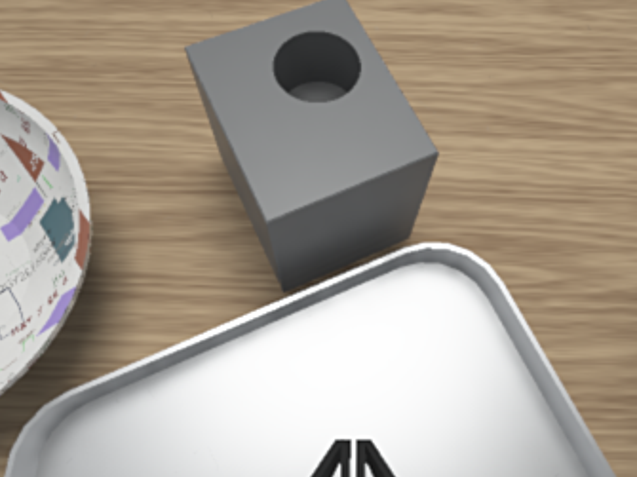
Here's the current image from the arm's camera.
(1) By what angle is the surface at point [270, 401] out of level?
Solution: 0°.
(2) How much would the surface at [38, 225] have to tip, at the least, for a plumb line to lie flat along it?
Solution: 55°.
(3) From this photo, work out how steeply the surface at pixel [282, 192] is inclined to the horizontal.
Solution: 0°.
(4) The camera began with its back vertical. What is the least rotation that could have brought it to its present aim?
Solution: 67°.
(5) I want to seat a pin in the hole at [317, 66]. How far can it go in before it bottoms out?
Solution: 2.4 centimeters.
